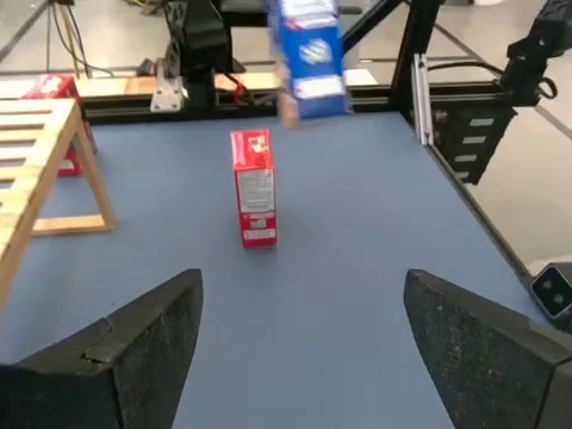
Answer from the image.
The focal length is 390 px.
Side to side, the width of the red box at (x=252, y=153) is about 0.04 m.
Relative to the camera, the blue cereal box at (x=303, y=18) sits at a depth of 0.23 m.
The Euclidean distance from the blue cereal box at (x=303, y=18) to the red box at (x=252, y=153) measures 0.18 m.
